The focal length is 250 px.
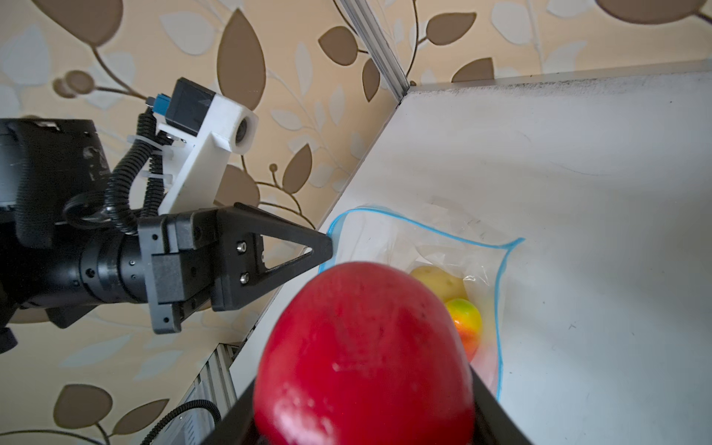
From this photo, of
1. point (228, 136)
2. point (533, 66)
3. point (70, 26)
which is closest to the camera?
point (228, 136)

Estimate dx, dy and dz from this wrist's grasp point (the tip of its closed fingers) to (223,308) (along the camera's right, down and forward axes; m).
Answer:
(-0.099, 0.010, 0.081)

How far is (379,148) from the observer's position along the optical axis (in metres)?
0.569

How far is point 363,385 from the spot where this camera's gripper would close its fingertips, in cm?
4.6

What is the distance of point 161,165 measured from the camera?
174 millimetres

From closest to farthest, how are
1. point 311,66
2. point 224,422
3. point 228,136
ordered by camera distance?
point 224,422, point 228,136, point 311,66

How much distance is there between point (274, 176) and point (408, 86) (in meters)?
0.401

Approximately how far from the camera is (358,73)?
0.596m

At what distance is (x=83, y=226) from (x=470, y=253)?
371mm

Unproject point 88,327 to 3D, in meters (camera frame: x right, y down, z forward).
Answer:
(-0.462, 0.173, 0.418)

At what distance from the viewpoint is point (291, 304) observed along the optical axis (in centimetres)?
6.8

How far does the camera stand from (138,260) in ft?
0.538

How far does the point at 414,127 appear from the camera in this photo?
535 mm

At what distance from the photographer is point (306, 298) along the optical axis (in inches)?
2.62

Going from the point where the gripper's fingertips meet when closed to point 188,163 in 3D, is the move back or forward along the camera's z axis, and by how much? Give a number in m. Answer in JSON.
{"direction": "forward", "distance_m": 0.070}

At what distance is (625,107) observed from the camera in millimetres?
311

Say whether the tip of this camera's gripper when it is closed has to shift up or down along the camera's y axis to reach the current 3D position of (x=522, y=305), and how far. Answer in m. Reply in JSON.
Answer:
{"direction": "down", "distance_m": 0.041}

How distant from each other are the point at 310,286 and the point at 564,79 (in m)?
0.503

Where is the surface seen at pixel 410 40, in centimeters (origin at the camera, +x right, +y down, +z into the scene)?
(9.6, -35.3, 53.7)

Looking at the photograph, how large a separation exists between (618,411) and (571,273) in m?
0.112

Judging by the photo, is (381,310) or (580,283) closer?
(381,310)

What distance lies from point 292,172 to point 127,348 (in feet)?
1.423

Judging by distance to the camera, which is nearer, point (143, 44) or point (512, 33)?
point (143, 44)

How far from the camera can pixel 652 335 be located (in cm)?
21.4

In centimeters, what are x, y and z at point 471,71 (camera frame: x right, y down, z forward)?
(21.5, -27.5, 50.6)

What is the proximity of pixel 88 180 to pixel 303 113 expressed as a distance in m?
0.421

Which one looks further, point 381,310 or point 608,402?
point 608,402
